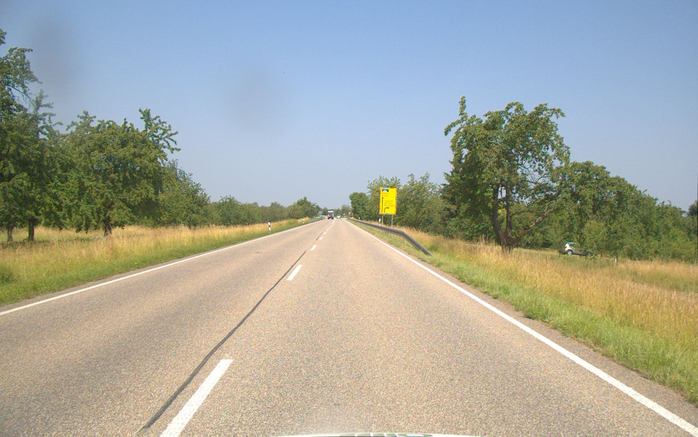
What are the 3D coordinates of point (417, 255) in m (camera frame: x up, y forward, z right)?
(-1.52, 22.93, 2.45)

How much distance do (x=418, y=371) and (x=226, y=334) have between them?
2.78 m

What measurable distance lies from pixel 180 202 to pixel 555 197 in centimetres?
5562

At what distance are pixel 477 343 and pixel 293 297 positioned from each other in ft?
14.8

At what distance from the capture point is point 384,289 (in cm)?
1235

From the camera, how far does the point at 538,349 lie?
6883 mm

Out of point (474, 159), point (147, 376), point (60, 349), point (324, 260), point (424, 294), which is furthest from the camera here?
point (474, 159)

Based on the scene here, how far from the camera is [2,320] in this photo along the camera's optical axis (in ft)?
26.8

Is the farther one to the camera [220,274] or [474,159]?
[474,159]

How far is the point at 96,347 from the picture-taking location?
21.9 feet

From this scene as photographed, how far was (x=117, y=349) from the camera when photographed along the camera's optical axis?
6.61m

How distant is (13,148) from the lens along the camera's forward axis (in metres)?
27.7

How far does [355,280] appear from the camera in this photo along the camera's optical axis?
548 inches

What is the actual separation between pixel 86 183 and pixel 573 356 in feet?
135

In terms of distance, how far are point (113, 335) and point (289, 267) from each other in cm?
967

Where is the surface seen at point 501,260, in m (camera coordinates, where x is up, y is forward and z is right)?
(-1.33, 18.14, 4.53)

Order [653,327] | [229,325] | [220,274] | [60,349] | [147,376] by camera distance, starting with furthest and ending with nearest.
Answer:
[220,274] → [653,327] → [229,325] → [60,349] → [147,376]

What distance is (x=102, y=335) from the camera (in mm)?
7263

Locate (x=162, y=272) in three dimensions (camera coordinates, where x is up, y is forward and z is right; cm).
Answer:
(-141, 1498, -490)

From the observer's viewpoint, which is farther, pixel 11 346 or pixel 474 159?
pixel 474 159

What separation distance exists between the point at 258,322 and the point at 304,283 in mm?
5067

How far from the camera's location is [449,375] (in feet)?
18.7
